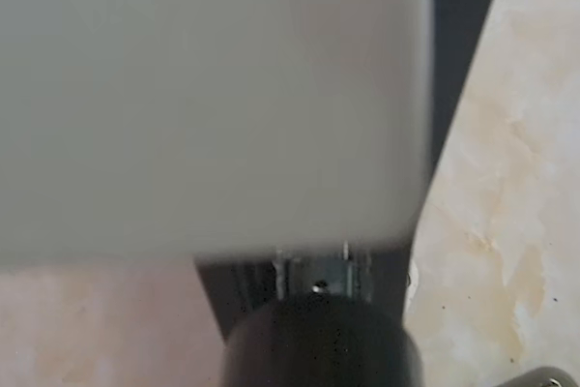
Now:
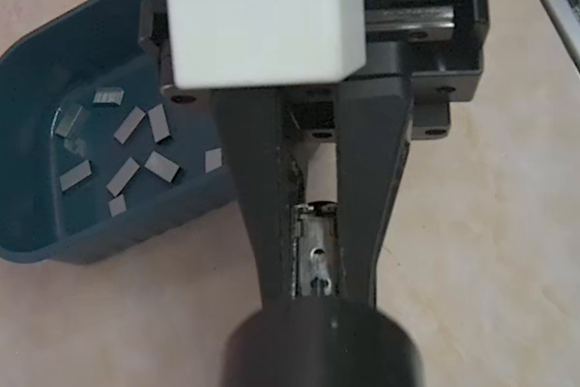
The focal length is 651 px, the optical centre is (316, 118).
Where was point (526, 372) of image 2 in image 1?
[492, 218]
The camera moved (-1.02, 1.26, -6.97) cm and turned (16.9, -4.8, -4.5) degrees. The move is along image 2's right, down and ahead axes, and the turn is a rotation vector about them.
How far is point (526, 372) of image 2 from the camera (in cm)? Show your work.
Match in image 1: (492, 218)
Lens distortion: small, but non-square pixels can throw off triangulation
Estimated depth ~ 34.1 cm
